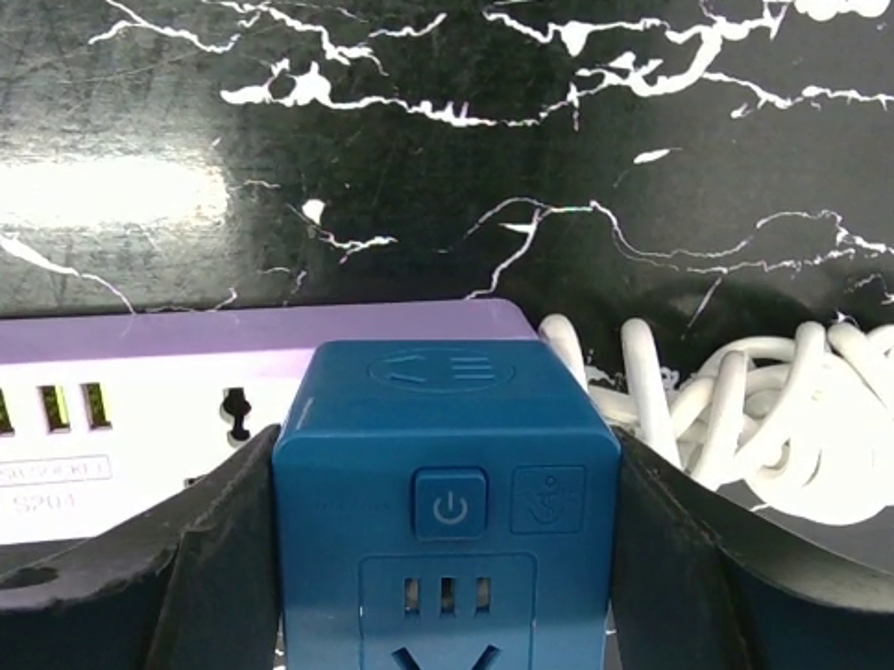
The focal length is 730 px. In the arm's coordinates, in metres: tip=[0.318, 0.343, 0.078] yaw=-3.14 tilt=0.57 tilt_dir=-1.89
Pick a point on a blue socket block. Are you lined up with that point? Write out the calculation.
Blue socket block: at (446, 469)
Where the gripper would land: (447, 443)
Offset right in the picture ≈ -0.007 m
Offset up in the picture ≈ 0.011 m (measured in the arm's xy plane; from this camera angle, the point appears below the landing spot)
Picture right, in the arm's axes = (cos(yaw), sin(yaw)) = (cos(-3.14), sin(-3.14)) = (-1.000, -0.002)
Picture up, in the arm's axes = (-sin(yaw), cos(yaw)) = (0.002, -1.000)
Move = offset right · picture right + offset up · picture up = -0.007 · (-1.000, -0.002) + 0.011 · (0.002, -1.000) = (0.007, -0.011) m
New position = tip + move = (0.318, 0.343) + (0.007, -0.011) = (0.325, 0.332) m
Length of the move = √(0.007² + (-0.011)²) = 0.013 m
Lined up (within 0.02 m)? 0.013 < 0.02, so yes
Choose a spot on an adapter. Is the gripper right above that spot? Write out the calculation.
Adapter: at (48, 429)
Where the gripper would land: (447, 443)
Offset right in the picture ≈ -0.089 m
Offset up in the picture ≈ -0.006 m
Picture right, in the arm's axes = (cos(yaw), sin(yaw)) = (cos(-3.14), sin(-3.14)) = (-1.000, -0.002)
Picture up, in the arm's axes = (-sin(yaw), cos(yaw)) = (0.002, -1.000)
Move = offset right · picture right + offset up · picture up = -0.089 · (-1.000, -0.002) + (-0.006) · (0.002, -1.000) = (0.089, 0.006) m
New position = tip + move = (0.318, 0.343) + (0.089, 0.006) = (0.407, 0.349) m
Length of the move = √(0.089² + 0.006²) = 0.089 m
Lined up (within 0.02 m)? 0.089 ≥ 0.02, so no
